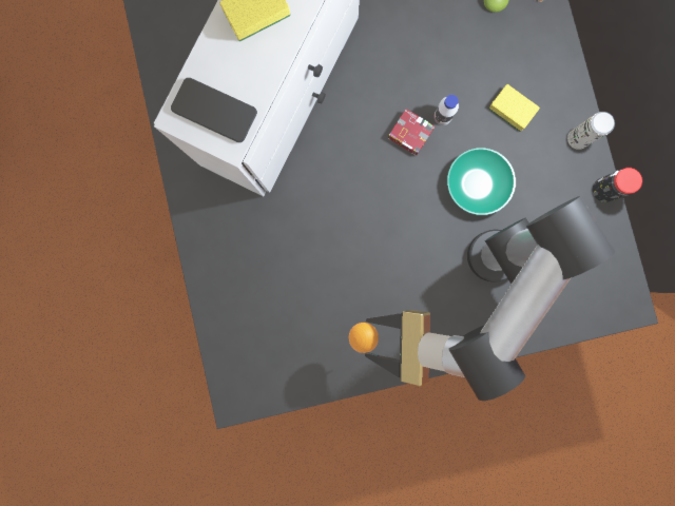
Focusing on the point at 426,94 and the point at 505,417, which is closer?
the point at 426,94

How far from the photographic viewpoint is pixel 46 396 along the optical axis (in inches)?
79.09

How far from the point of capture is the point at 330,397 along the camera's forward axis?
1293 mm

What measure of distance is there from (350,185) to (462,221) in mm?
291

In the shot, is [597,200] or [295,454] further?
[295,454]

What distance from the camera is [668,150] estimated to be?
163.5cm

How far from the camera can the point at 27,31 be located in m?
2.104

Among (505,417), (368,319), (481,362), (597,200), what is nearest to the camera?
(481,362)

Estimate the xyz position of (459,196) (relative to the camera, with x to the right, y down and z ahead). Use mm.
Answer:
(298, -138, 1308)

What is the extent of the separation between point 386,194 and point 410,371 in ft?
1.519

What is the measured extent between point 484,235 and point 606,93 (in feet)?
3.285

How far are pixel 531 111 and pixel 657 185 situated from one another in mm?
719

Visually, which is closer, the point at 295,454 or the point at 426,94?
the point at 426,94

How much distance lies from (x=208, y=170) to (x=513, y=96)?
2.532 ft

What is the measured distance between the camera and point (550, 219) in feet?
2.757

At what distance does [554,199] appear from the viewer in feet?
4.323

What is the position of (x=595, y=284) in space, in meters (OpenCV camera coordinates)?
(0.629, 0.076, 1.303)

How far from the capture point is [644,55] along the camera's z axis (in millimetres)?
1637

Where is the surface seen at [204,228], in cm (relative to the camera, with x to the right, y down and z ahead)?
(-33.1, -6.1, 132.4)

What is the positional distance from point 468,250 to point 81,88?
65.50 inches

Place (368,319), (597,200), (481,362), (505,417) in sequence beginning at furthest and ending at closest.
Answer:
(505,417)
(597,200)
(368,319)
(481,362)

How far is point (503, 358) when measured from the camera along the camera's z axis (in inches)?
36.35

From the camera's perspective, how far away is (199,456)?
1.987 m
